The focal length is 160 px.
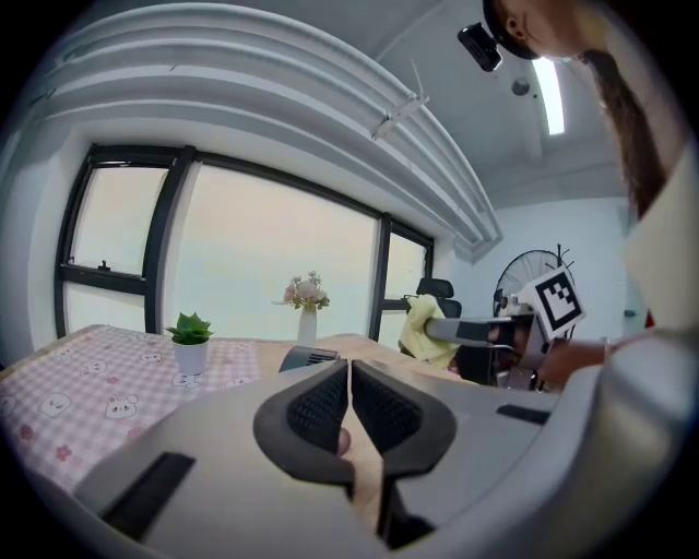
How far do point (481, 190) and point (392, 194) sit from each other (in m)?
0.895

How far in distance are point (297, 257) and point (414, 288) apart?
1.424m

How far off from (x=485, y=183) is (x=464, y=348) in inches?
147.32

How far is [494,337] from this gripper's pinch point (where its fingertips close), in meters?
0.154

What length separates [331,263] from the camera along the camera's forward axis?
1.332m

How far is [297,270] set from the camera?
3.872 ft

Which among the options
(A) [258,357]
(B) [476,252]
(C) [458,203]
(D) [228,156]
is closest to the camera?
(A) [258,357]

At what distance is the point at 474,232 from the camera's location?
209.0cm

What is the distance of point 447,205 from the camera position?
1630 mm

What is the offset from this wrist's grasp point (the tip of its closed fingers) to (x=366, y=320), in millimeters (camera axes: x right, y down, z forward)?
(159, 348, 1436)

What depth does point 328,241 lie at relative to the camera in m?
1.313

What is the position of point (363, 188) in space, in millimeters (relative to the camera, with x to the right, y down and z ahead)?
(111, -711, 1194)

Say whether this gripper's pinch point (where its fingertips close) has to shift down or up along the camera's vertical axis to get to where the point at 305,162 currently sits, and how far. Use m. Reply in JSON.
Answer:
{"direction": "up", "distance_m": 0.818}

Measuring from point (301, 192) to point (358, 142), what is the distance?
22.26 inches

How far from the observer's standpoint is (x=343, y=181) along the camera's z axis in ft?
3.708

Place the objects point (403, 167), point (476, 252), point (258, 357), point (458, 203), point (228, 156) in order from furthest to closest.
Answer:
point (476, 252), point (458, 203), point (403, 167), point (228, 156), point (258, 357)

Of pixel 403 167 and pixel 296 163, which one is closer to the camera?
pixel 296 163

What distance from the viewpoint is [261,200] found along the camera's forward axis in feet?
3.344

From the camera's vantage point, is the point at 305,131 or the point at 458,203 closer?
the point at 305,131

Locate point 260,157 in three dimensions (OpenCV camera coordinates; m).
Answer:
(-0.584, -0.801, 0.866)

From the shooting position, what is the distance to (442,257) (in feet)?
6.500

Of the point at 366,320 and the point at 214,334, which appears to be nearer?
the point at 214,334

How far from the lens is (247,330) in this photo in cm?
98.9

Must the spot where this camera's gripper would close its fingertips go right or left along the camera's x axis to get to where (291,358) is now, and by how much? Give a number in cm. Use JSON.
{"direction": "left", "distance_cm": 10.3}

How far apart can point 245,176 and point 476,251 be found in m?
3.225

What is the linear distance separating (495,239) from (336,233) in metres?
2.623

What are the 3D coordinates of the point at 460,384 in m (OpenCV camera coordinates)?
(0.054, 0.052, 0.063)
